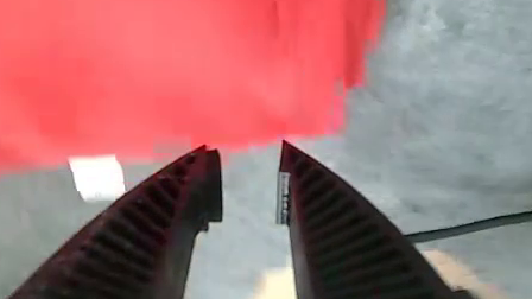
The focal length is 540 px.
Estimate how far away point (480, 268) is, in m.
0.23
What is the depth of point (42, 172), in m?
0.20
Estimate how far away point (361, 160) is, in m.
0.20
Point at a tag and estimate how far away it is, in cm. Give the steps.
Location: (99, 176)
Endpoints: (73, 179), (122, 177)
Size in pixels = sqrt((122 - 73)^2 + (179 - 177)^2) = 49 px
True size: about 1.8 cm
Depth = focal length * true size / size in pixels = 540 * 1.8 / 49 = 19.8 cm
